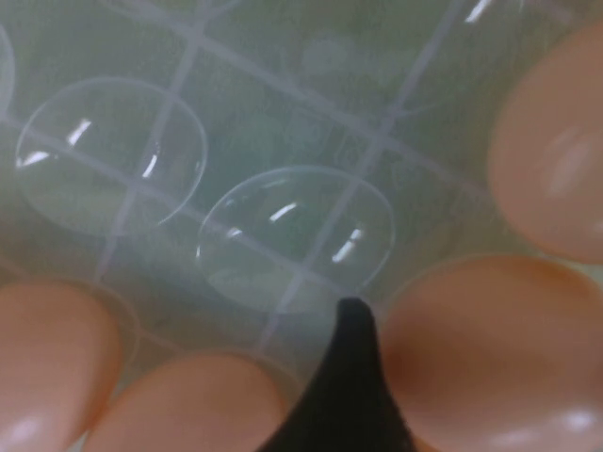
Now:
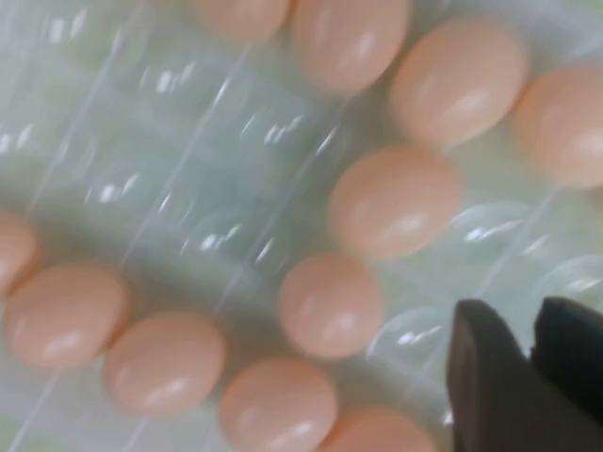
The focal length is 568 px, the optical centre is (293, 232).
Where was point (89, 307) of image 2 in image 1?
[39, 365]
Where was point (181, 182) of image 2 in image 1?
[178, 118]
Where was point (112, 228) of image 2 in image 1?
[74, 209]
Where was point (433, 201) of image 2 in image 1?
out of view
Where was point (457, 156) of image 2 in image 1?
out of view
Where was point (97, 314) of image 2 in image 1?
[55, 375]
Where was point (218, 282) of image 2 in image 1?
[263, 289]
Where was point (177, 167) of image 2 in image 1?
[167, 90]
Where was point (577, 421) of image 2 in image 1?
on the gripper
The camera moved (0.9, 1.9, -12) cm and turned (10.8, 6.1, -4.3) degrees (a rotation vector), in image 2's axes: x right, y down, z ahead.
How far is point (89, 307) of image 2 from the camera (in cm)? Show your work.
In image 1: (39, 365)
Lens distortion: small
Corrected for the turn = (39, 365) rotated by (-10.8, -6.1, 4.3) degrees = (-72, 472)
Parallax in y = 472 − 307 = 165 px
Pixels from centre = 472 − 232 = 240 px
Depth = (focal length × move down − pixels from centre × move ahead) / parallax = (568 × 1.9 − 240 × (-12)) / 165 = (1079.2 − (-2880)) / 165 = 3959.2 / 165 = 24.0 cm
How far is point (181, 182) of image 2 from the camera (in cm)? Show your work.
In image 1: (178, 118)
Lens distortion: small
Corrected for the turn = (178, 118) rotated by (-10.8, -6.1, 4.3) degrees = (122, 214)
Parallax in x = 122 − 181 = -59 px
Pixels from centre = 122 − 293 = -171 px
Depth = (focal length × move right − pixels from centre × move ahead) / parallax = (568 × 0.9 − (-171) × (-12)) / (-59) = (511.2 − 2052) / (-59) = -1540.8 / (-59) = 26.1 cm
